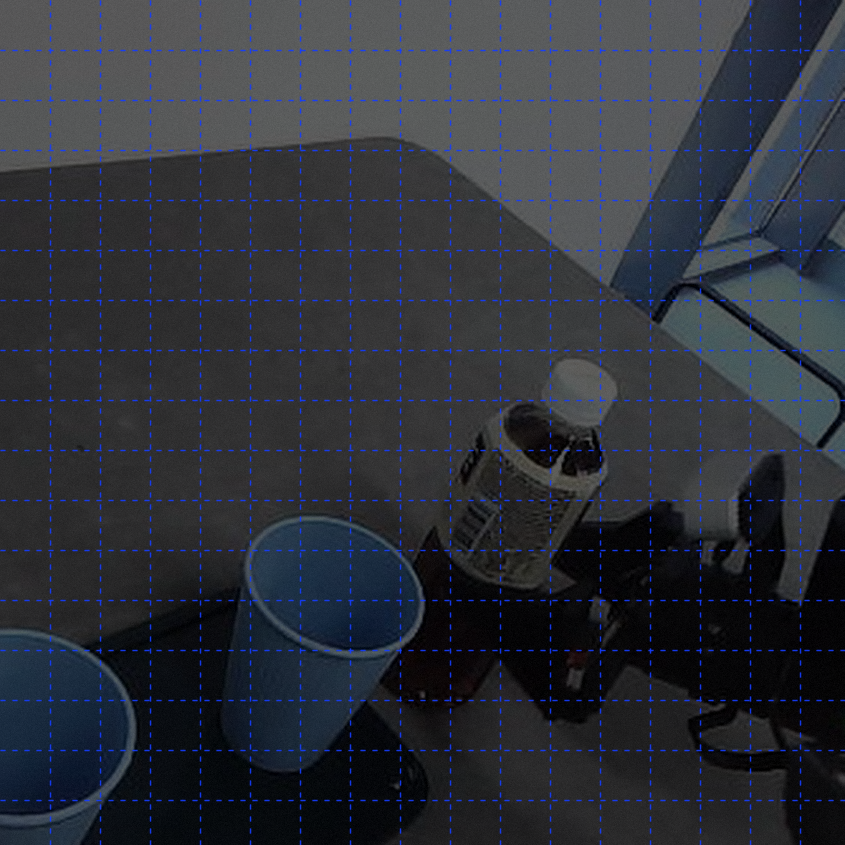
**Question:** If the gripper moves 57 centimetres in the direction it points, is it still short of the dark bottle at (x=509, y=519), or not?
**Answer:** No

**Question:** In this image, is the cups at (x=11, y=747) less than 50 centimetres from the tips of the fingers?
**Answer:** Yes

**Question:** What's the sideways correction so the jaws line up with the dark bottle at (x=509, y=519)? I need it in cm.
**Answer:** Right by 6.8 centimetres

